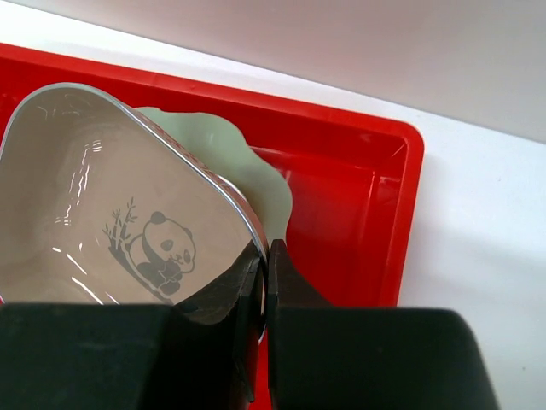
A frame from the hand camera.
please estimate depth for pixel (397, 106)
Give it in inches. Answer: It's roughly 13.0in from the lens.
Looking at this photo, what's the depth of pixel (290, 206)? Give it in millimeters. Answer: Depth: 252mm.
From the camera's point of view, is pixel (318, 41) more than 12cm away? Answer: yes
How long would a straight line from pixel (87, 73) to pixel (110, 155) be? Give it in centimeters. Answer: Around 13.9cm, point to point.
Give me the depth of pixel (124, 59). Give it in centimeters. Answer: It's 35.1cm away.
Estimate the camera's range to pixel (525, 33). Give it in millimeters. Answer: Roughly 203mm from the viewpoint.
